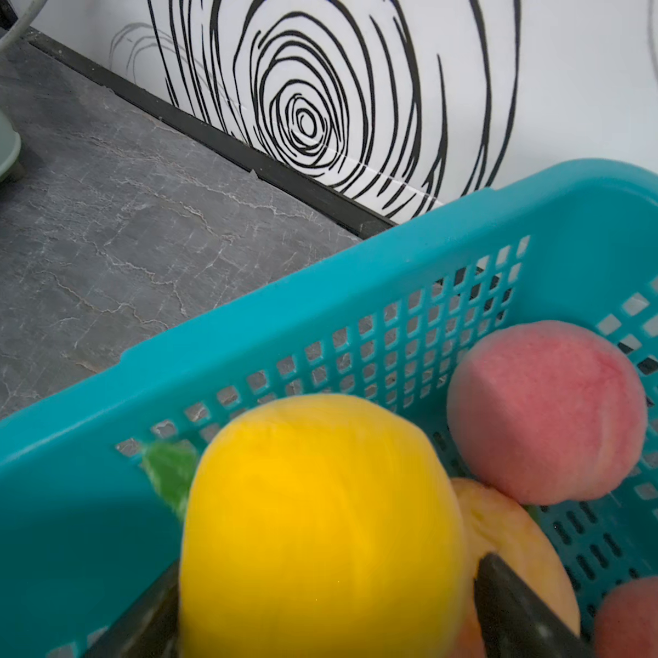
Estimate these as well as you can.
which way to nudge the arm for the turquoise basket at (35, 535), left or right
The answer is left.

